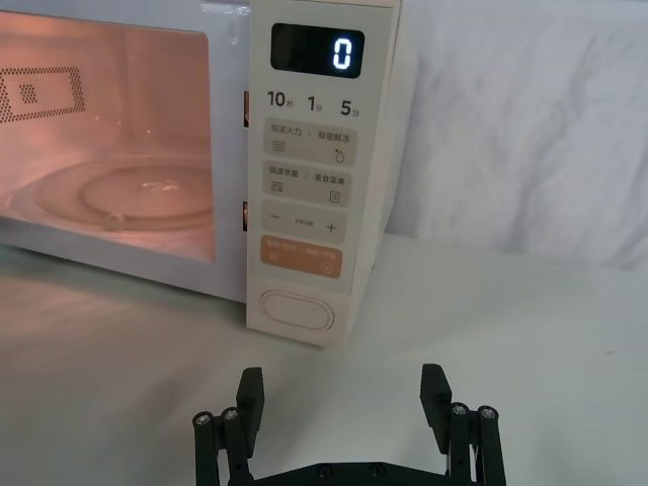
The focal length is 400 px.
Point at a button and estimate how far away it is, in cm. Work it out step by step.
Position in the image: (299, 311)
Edges: (261, 302), (333, 319)
Size in pixels = √((333 - 261)² + (319 - 302)²) = 74 px
True size ≈ 5.6 cm
Distance = focal length · true size / size in pixels = 400 · 5.6 / 74 = 30.3 cm
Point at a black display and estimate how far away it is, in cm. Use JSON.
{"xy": [317, 49], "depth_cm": 21.7}
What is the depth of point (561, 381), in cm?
31.7
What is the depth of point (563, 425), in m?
0.278
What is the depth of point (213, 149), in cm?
25.9
